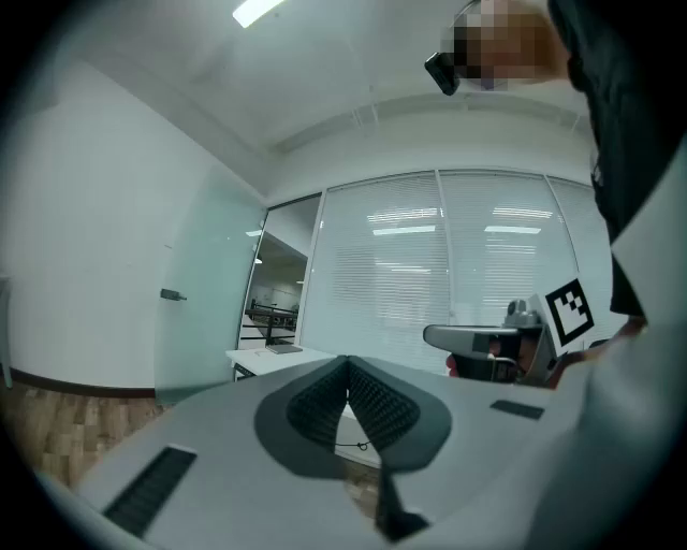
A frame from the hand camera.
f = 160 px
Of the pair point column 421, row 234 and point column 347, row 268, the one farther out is point column 347, row 268.
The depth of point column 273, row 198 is 1.895 metres.
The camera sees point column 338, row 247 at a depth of 1.318 metres.
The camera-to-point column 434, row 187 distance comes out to 1.104 metres.
